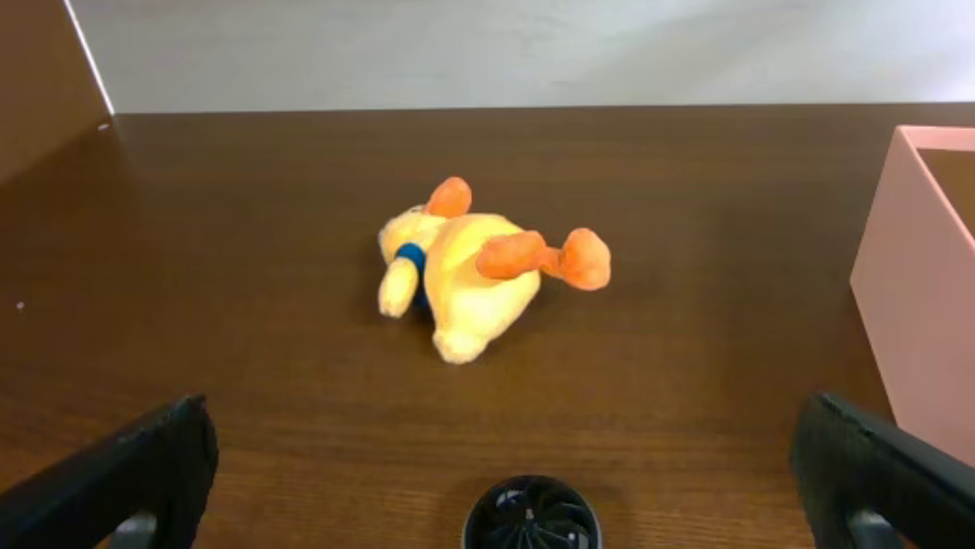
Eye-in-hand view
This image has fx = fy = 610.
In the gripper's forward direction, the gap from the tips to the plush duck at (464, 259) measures 20.5 centimetres.
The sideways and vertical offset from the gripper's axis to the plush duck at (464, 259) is 2.2 centimetres to the left and 9.1 centimetres down.
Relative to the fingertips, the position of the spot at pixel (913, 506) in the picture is lower.
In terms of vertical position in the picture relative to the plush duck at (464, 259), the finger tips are further down.
